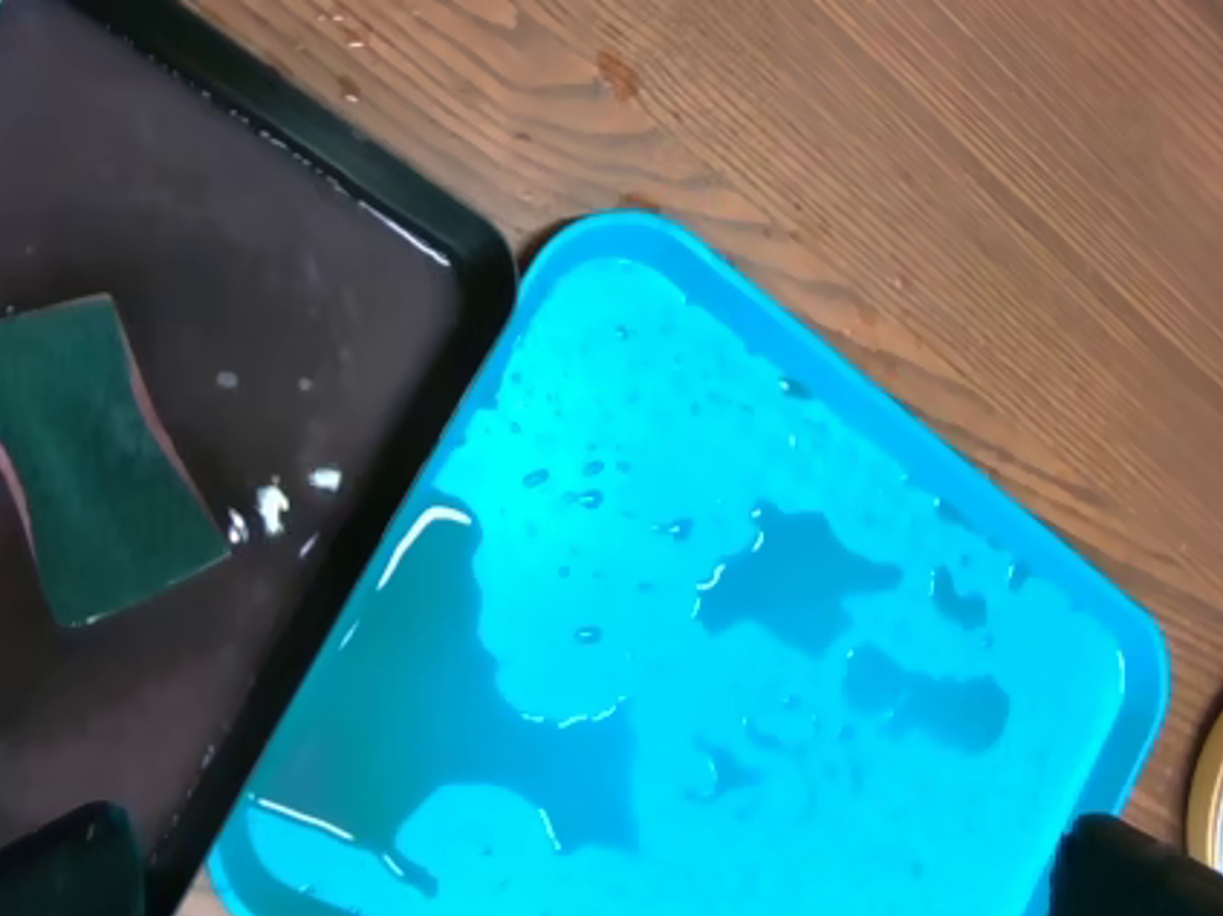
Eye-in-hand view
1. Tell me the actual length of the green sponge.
8.9 centimeters
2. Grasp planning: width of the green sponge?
4.5 centimeters
